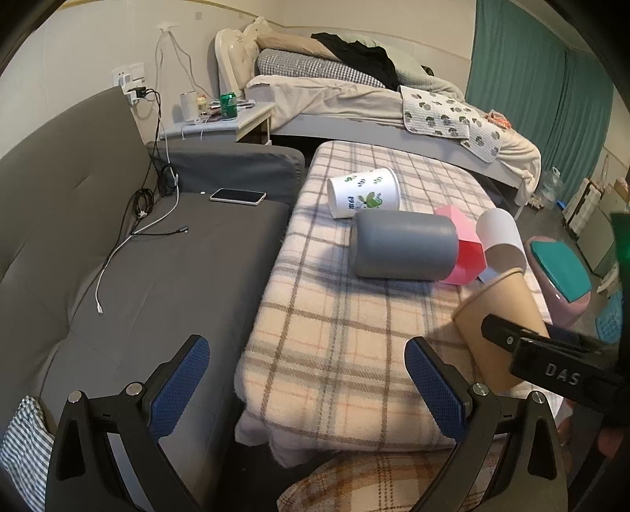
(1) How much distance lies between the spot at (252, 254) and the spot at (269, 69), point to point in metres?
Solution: 1.298m
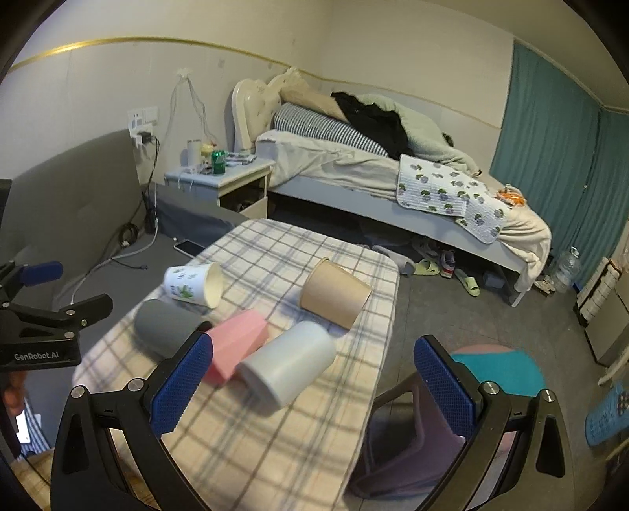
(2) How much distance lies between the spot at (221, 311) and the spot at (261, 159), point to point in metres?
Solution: 1.110m
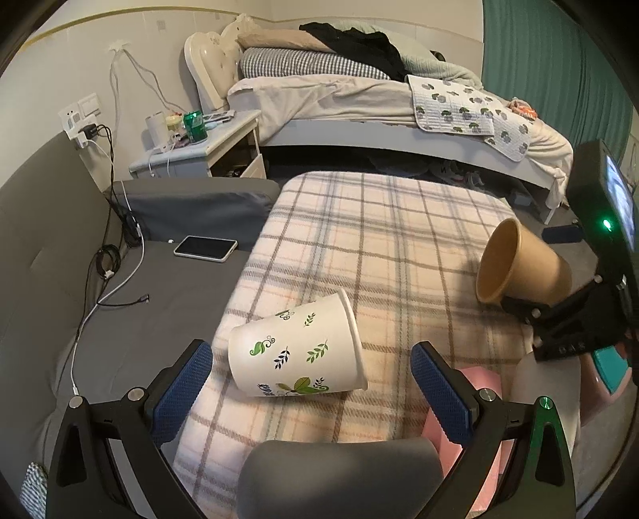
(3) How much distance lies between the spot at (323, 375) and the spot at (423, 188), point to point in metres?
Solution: 0.329m
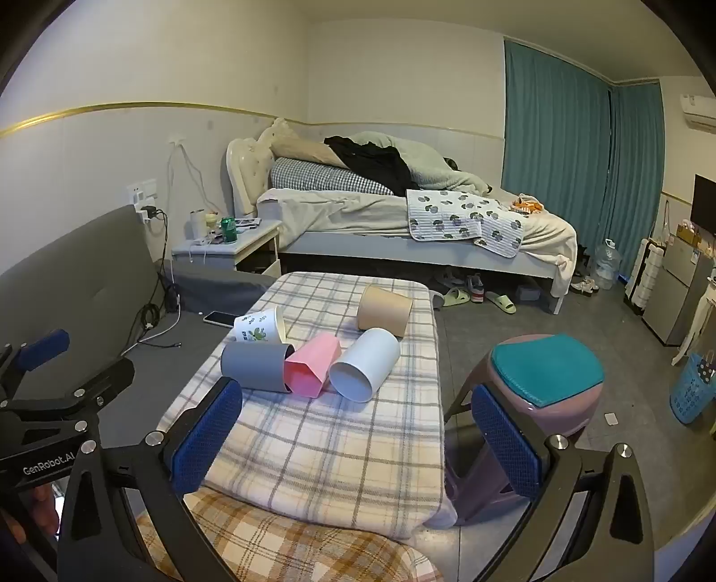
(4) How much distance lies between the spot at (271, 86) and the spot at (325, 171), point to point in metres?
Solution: 0.968m
